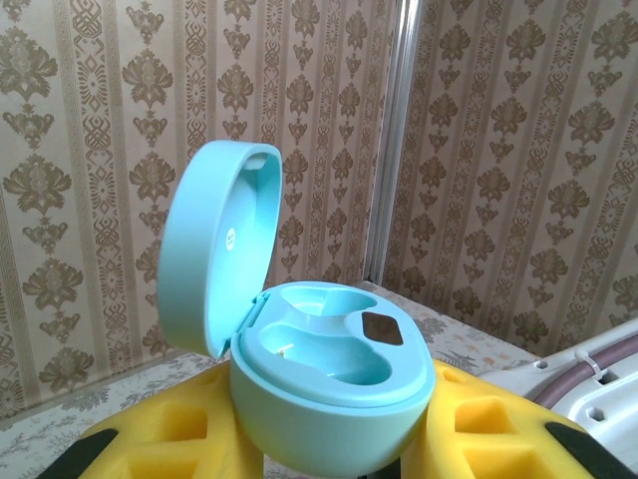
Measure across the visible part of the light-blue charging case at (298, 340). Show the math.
Actual size ≈ 5.9 cm
Edges: (178, 188), (393, 459)
Size in the image = √((393 − 178)² + (459 − 188)²) = 346 px
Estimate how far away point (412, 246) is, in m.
0.965
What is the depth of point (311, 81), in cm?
73.7
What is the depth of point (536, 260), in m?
0.767
